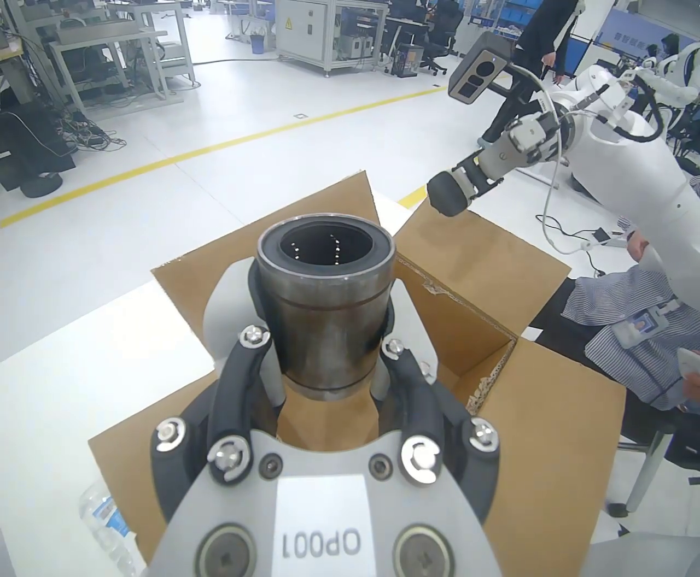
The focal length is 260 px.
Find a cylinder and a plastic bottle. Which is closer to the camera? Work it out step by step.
Cylinder: at (325, 306), depth ≈ 8.7 cm
Plastic bottle: at (104, 519), depth ≈ 26.3 cm
Comparison: 8.7 < 26.3
Answer: cylinder
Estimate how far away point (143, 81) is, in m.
2.915
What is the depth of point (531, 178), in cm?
247.4
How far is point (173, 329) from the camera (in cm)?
47.7
